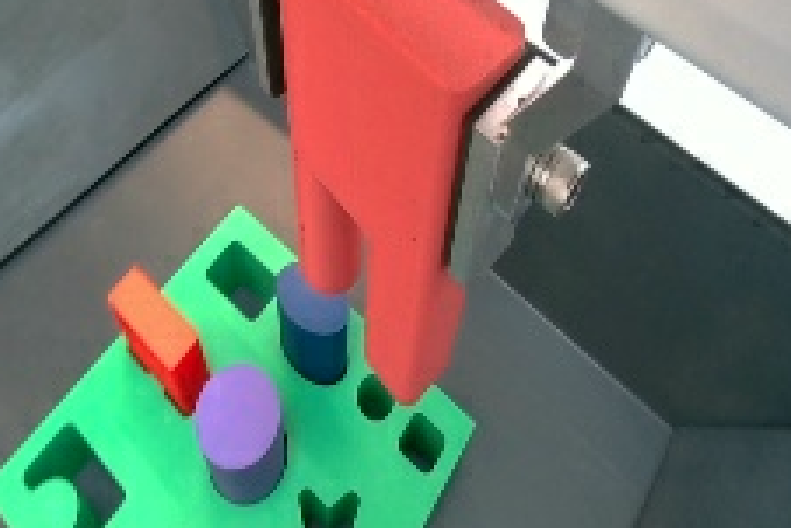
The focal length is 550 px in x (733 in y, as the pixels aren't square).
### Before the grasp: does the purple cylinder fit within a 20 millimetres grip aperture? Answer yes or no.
no

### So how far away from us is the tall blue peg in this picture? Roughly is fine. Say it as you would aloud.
three hundred forty-nine millimetres

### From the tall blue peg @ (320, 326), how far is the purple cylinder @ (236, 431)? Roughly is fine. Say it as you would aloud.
seventy-one millimetres

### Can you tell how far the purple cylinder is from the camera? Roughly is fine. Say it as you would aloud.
three hundred seventeen millimetres

